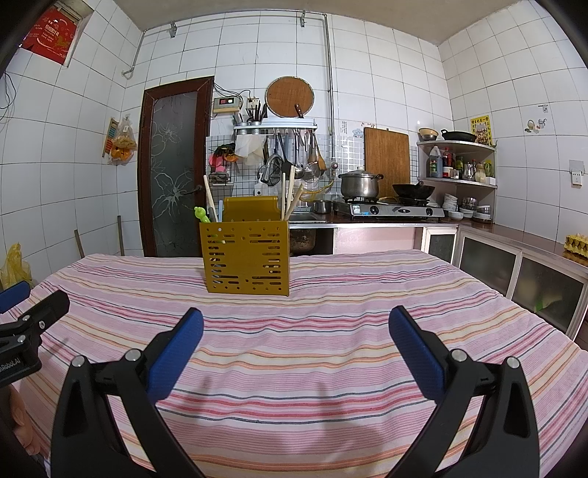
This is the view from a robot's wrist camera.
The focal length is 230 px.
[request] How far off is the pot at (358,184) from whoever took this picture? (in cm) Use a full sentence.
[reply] The pot at (358,184) is at a depth of 130 centimeters.
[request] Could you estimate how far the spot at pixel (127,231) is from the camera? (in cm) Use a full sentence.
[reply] The range from the camera to the spot at pixel (127,231) is 158 centimeters.
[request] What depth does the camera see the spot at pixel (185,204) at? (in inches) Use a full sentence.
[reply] The estimated depth of the spot at pixel (185,204) from the camera is 63 inches.
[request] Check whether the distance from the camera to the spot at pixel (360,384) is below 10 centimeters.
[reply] No
